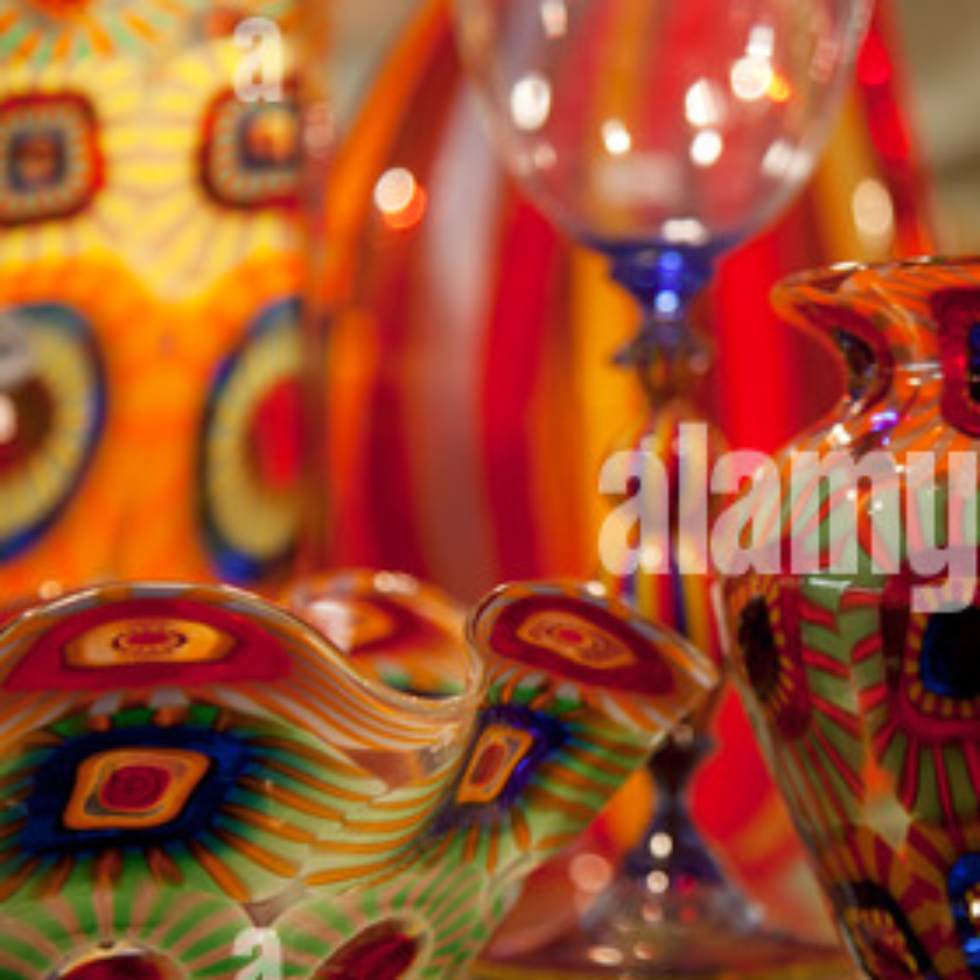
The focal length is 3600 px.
The glass foot base at (666, 943) is how far from the camera (centimeters)? Answer in JSON.

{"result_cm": 71.5}

